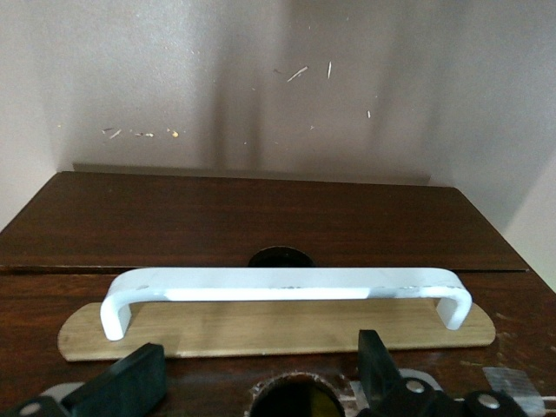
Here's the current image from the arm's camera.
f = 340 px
Operator: If you want to line up with the white handle, is it a left or a right move?
Robot: left
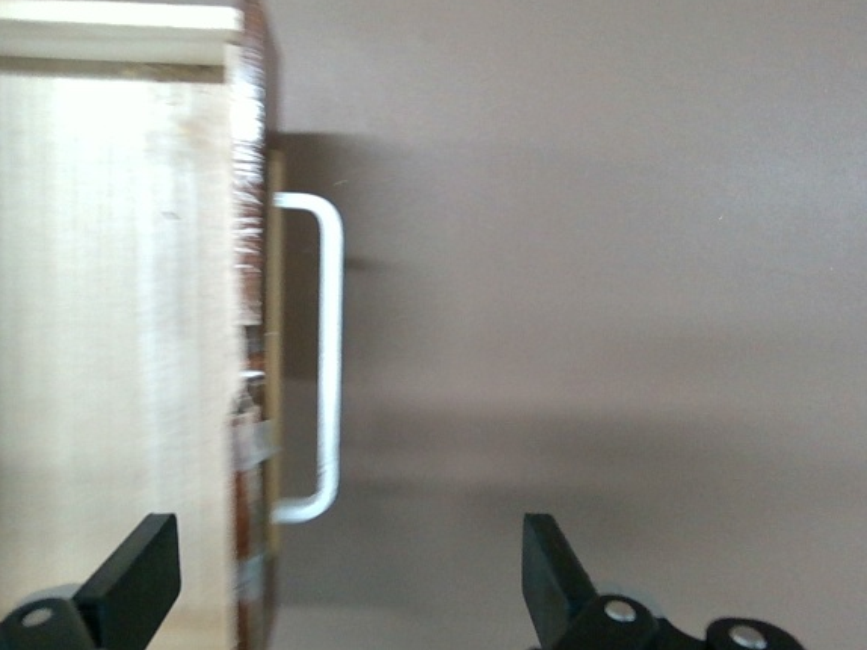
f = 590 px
Operator: If you want to line up with the handle, is it a left or a right move?
Robot: left
